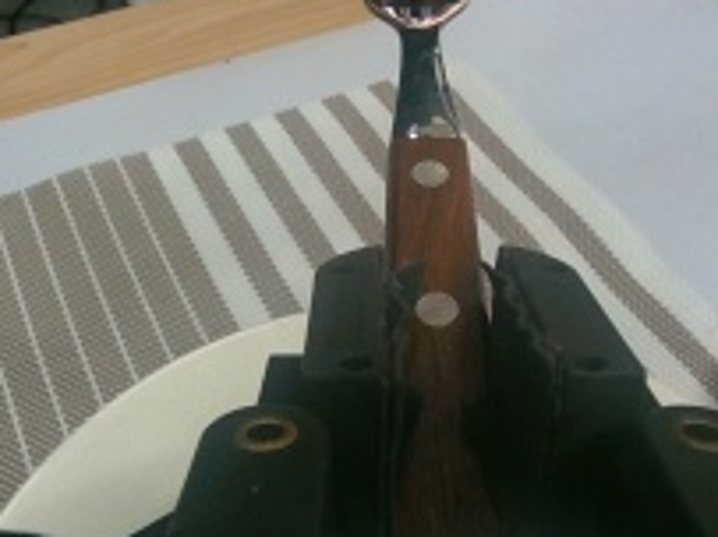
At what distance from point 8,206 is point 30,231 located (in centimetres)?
1.7

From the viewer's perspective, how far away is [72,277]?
27.4 centimetres

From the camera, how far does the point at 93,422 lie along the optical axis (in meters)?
0.20

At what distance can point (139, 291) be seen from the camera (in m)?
0.27

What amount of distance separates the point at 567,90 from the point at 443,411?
28.5cm

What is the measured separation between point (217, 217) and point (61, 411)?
93 mm

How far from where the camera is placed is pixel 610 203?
0.993 ft

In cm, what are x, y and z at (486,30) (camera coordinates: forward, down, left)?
(37.8, -11.7, -6.2)

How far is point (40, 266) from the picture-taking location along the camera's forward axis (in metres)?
0.28

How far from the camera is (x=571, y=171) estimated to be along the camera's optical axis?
31.4 cm

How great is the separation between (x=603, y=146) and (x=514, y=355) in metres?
0.26

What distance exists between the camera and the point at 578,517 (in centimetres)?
7.9

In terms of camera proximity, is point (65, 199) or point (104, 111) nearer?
point (65, 199)

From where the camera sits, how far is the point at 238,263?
279 millimetres

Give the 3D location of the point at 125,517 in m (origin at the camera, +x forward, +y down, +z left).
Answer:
(0.189, 0.062, 0.058)

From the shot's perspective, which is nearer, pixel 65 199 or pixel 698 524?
pixel 698 524

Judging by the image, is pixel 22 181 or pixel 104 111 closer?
pixel 22 181

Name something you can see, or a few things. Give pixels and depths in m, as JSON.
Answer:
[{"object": "wooden-handled fork", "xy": [426, 174], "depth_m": 0.133}]
